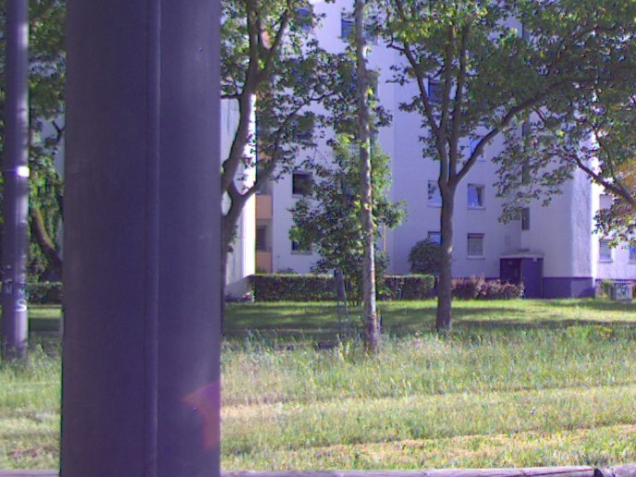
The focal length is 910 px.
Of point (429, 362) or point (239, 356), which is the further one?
point (239, 356)

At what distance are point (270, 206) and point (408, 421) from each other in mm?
39310

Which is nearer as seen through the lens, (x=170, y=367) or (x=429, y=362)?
(x=170, y=367)

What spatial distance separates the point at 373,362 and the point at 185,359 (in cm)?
325

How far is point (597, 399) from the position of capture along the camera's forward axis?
9.34m

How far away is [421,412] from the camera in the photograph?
8.97 metres

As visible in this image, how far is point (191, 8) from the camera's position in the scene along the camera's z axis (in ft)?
6.71

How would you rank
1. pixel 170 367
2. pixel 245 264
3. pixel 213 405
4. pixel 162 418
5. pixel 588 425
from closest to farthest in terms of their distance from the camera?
1. pixel 588 425
2. pixel 162 418
3. pixel 213 405
4. pixel 170 367
5. pixel 245 264

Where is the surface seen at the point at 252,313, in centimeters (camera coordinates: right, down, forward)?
(-195, 231, 2967)

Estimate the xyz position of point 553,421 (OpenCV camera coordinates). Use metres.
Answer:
(2.16, 1.64, 8.13)

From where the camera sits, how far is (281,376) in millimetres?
11728

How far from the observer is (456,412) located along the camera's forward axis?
8857 millimetres

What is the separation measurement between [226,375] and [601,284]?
43254 mm

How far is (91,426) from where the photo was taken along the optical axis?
7.99 meters

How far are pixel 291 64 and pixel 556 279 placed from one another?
2856 cm

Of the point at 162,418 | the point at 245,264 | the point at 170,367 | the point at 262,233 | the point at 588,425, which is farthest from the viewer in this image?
the point at 262,233

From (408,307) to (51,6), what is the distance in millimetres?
32603

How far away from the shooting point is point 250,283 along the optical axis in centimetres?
4224

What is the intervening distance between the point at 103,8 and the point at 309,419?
6.83m

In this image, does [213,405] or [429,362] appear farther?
[429,362]

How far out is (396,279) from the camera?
4446cm

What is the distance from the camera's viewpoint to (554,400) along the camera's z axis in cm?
931

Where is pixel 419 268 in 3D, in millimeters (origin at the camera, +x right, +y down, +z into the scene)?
(5005, 1441, 44858)
